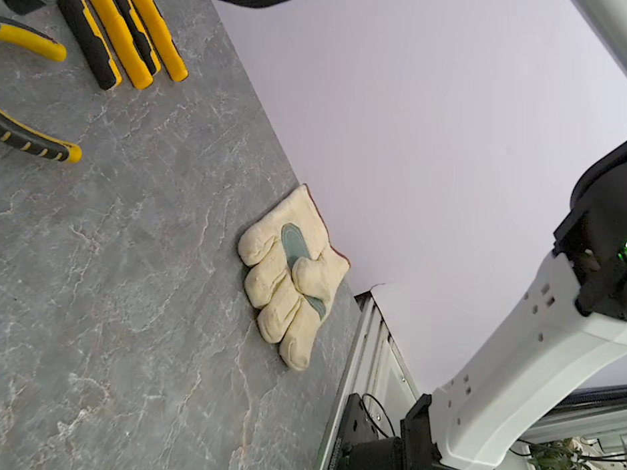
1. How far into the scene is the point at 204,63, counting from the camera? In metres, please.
It's roughly 0.514m from the lens.
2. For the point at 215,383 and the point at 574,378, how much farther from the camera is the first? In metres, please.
by 0.068m
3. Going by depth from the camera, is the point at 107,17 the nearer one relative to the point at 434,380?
yes
